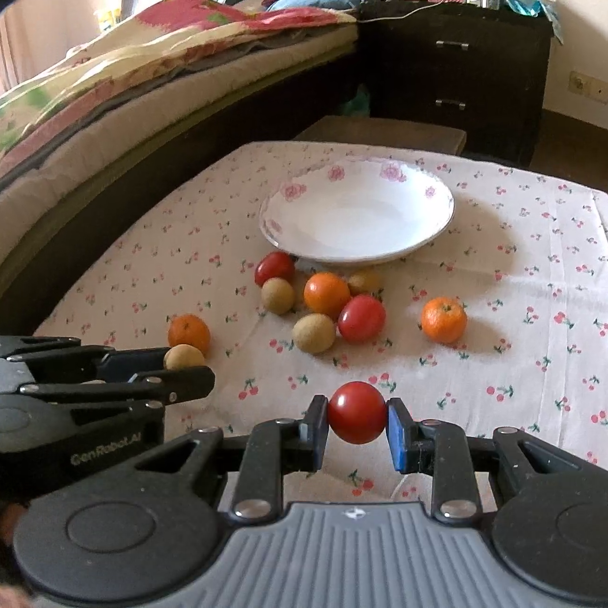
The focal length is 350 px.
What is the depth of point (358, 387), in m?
0.141
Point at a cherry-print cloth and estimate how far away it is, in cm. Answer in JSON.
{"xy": [556, 354], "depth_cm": 23.1}
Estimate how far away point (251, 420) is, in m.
0.220
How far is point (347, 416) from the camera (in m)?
0.134
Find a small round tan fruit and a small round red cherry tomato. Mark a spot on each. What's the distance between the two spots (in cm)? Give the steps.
Small round tan fruit: pixel (313, 333), depth ~ 23.8 cm
Small round red cherry tomato: pixel (357, 411), depth ~ 13.4 cm
Gap in the image plane ~ 4.1 cm
Depth gap = 23.8 - 13.4 = 10.4 cm
Straight-line distance = sqrt(gap in the image plane**2 + depth gap**2) = sqrt(4.1**2 + 10.4**2) = 11.2 cm
